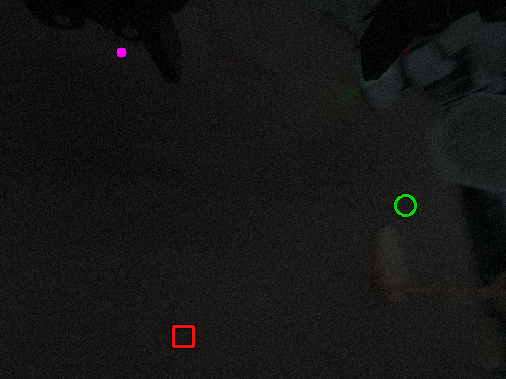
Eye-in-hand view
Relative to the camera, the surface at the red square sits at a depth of 46.6 centimeters.
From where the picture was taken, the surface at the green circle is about 107.3 centimeters away.
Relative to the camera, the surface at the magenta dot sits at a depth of 50.8 centimeters.
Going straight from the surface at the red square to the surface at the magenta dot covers 46.9 centimeters.
